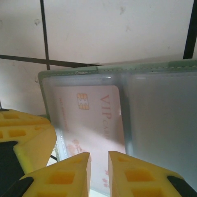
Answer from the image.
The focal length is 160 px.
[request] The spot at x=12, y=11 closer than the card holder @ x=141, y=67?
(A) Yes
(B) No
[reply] B
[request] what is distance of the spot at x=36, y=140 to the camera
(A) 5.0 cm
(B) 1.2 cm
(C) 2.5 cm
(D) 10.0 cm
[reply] D
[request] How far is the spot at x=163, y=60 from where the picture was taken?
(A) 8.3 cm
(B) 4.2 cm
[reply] A
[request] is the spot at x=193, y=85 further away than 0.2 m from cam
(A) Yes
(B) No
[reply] B
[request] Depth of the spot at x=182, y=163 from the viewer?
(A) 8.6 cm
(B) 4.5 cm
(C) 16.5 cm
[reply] A
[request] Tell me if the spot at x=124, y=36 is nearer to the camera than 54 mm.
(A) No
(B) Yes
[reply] A
